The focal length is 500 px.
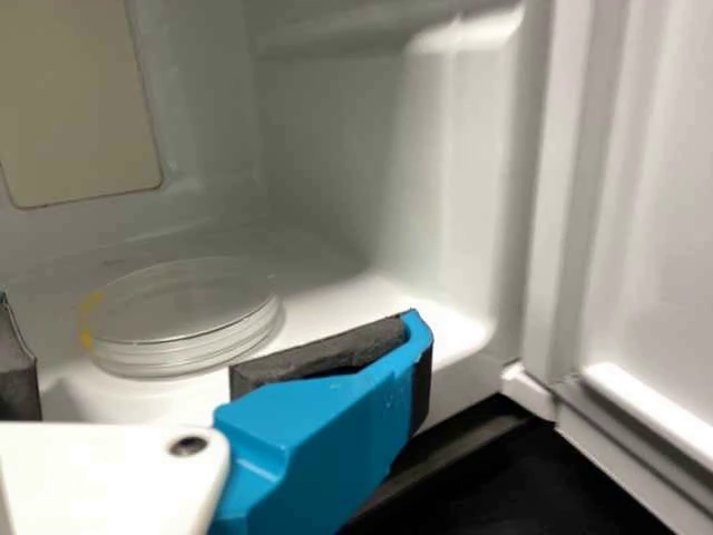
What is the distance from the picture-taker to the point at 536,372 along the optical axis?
0.748 feet

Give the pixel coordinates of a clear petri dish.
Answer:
(178, 311)

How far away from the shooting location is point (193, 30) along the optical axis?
0.369 metres

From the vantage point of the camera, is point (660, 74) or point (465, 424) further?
point (465, 424)

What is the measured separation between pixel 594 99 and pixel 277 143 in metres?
0.269

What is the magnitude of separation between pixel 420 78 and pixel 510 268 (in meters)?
0.093

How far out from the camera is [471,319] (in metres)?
0.238

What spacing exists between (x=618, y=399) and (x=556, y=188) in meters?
0.077

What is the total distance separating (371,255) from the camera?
12.23 inches

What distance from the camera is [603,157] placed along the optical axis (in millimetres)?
163

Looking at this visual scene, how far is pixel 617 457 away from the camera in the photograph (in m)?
0.187

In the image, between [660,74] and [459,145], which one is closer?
[660,74]

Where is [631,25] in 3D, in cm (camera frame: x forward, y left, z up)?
(14.5, -8.0, 6.9)

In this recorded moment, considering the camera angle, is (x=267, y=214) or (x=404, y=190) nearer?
(x=404, y=190)

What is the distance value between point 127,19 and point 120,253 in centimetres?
16.4

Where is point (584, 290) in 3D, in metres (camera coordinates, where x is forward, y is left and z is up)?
(0.184, -0.084, -0.010)

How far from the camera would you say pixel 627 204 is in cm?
16.0

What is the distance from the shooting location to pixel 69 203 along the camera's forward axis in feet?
1.181
